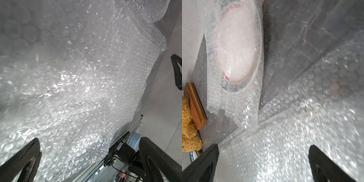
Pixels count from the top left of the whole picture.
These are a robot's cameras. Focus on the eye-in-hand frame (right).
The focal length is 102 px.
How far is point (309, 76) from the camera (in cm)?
15.0
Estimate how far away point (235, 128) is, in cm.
29.9
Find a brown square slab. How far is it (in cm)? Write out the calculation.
Position in the image: (195, 105)
Edges: (186, 83), (202, 127)
Size in the image = √((202 - 186)² + (127 - 83)²) = 47 px
Real size ≈ 19.5 cm
Depth = focal length · real size / size in the image = 102 · 19.5 / 47 = 42.3 cm
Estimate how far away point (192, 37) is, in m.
0.364
